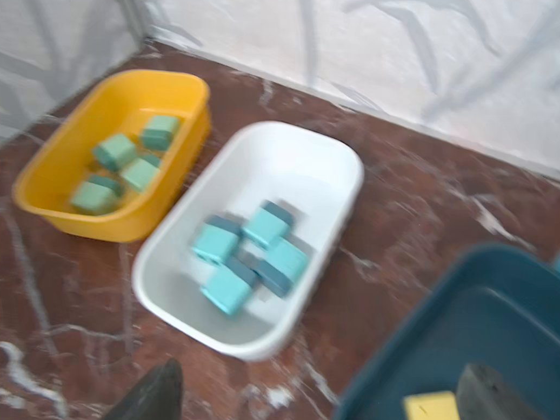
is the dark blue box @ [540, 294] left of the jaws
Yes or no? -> No.
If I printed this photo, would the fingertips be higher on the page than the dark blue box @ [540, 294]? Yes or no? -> No.
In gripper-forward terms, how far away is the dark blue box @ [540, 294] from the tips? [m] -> 0.198 meters.
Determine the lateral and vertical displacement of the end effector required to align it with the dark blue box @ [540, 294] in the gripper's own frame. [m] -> Right 0.208 meters / down 0.161 meters.
